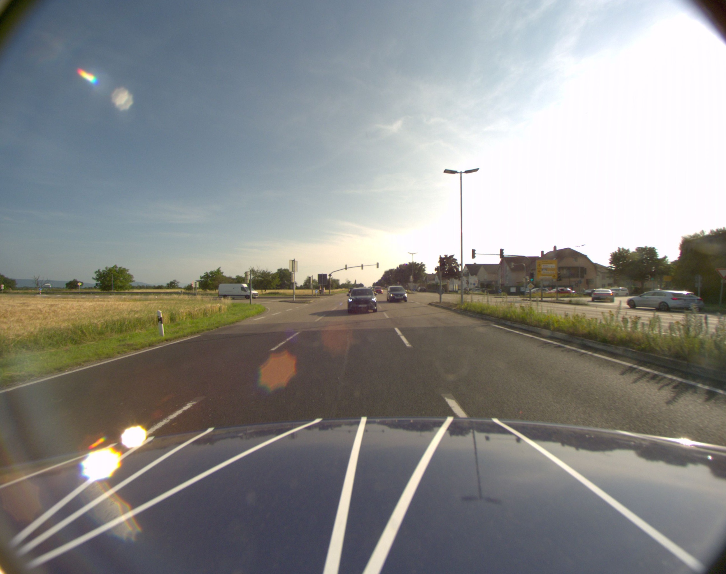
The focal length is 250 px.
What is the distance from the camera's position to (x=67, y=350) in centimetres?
829

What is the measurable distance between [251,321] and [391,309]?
31.3ft

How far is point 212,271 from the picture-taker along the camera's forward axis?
75.2 meters

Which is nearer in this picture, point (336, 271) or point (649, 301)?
point (649, 301)

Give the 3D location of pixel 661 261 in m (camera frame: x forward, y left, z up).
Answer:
(59.20, -68.96, 6.61)

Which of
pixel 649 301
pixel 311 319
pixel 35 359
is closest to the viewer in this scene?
pixel 35 359

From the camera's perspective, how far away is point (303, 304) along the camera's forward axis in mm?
27645

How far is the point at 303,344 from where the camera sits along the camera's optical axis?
7717mm

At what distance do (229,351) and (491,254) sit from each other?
30.5 m

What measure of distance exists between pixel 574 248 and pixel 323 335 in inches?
2758

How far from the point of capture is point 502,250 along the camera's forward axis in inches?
1182

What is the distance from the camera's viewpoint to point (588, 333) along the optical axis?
20.9ft

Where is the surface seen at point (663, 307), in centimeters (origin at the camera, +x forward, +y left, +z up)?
(1741, -2042, -116)

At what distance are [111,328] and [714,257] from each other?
4386 cm

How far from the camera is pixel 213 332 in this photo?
10628 mm

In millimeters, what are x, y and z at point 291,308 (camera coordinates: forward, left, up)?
(23165, 6580, -1678)

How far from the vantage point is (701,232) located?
24152 millimetres

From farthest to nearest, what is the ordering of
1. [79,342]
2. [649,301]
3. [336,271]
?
1. [336,271]
2. [649,301]
3. [79,342]

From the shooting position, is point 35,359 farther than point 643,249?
No

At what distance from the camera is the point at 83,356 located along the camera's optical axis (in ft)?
22.3

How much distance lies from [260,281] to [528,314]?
7255 cm

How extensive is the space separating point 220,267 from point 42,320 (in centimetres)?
7049

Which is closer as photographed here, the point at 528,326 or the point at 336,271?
the point at 528,326
